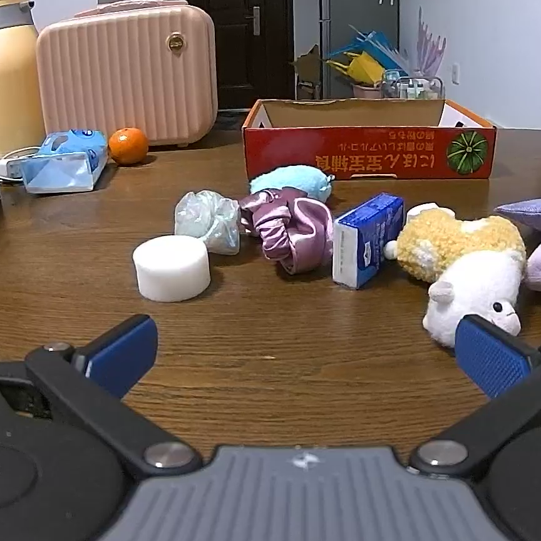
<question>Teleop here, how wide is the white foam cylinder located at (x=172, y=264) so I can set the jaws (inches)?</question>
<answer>about 2.2 in</answer>
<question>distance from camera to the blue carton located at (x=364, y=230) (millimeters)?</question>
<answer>about 347 mm</answer>
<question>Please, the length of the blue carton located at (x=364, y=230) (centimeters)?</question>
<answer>about 8.5 cm</answer>
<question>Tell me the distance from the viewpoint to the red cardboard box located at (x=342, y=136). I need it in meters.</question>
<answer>about 0.574 m</answer>
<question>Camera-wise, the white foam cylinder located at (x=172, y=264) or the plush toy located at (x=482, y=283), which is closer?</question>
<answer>the plush toy</answer>
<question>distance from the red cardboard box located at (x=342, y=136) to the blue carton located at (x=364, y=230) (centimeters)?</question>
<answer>about 24.9 cm</answer>
